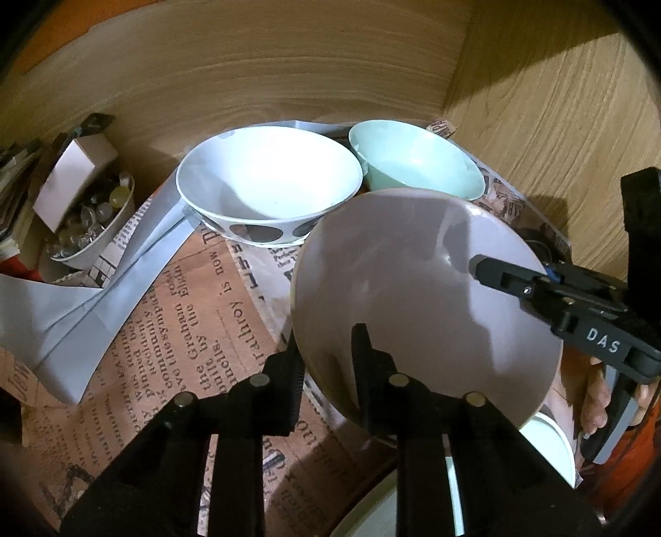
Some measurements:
Q: Which is nearer to us in this shot, the spot at (477, 387) or the mint green bowl at pixel (417, 160)?
A: The spot at (477, 387)
Q: how far the spot at (340, 123) from the pale mauve bowl at pixel (422, 298)
[centimetres]
A: 22.8 centimetres
Q: is the camera less than 28 centimetres away from the pale mauve bowl at pixel (422, 298)
Yes or no?
A: Yes
Q: Measured from the camera, is the spot at (317, 361) farther than the spot at (340, 123)? Yes or no?
A: No
Q: Depth estimate for the spot at (231, 91), please. [centimetres]
A: 18.4 centimetres
Q: Camera-wise, the spot at (404, 94) or the spot at (262, 231), which is closer?
A: The spot at (262, 231)
Q: The spot at (298, 150): less than 11 centimetres from camera? Yes or no?
A: No
